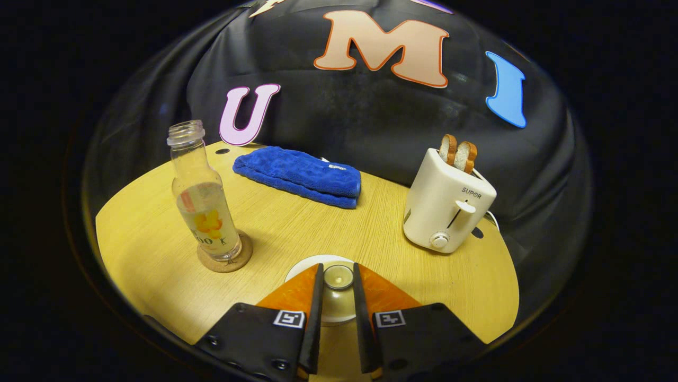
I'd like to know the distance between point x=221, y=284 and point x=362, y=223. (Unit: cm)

27 cm

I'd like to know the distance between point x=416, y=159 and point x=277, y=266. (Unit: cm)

46 cm

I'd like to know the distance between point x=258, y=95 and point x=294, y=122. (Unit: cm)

20 cm

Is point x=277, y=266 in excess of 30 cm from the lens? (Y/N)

N

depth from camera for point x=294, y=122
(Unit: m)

0.53 m

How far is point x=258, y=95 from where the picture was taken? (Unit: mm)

476 mm

